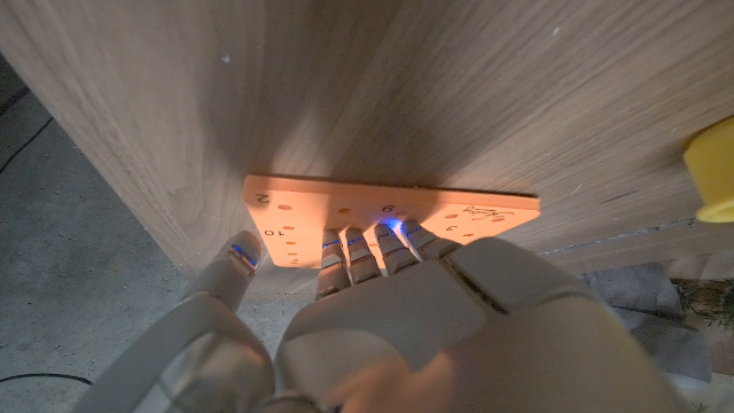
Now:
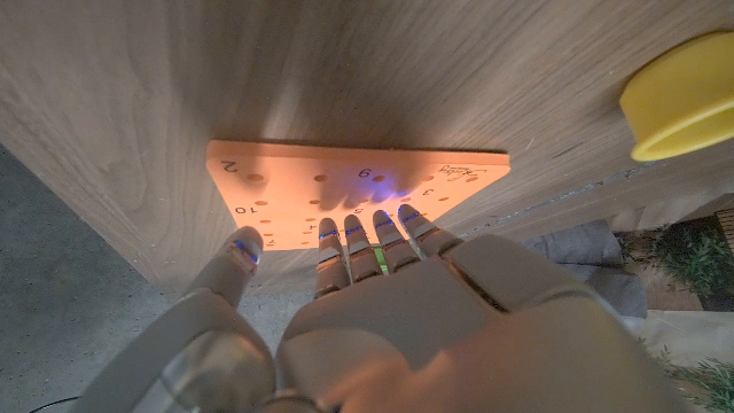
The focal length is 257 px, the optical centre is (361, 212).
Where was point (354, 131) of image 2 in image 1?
[396, 172]
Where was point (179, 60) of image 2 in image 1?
[249, 114]
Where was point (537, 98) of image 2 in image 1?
[588, 150]
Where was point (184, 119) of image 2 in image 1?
[244, 158]
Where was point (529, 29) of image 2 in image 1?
[583, 92]
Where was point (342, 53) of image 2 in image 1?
[393, 110]
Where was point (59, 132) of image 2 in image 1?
[142, 164]
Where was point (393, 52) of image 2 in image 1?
[443, 110]
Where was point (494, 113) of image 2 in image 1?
[540, 161]
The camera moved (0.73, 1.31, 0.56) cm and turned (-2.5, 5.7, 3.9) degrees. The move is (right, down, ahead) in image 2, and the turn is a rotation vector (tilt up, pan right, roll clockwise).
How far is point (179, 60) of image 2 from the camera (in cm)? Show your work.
Same point in image 1: (249, 114)
Lens distortion: small, but non-square pixels can throw off triangulation
Depth by eye ≈ 9.5 cm
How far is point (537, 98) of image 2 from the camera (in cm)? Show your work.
Same point in image 1: (588, 150)
Lens distortion: small, but non-square pixels can throw off triangulation
Depth by eye ≈ 13.9 cm
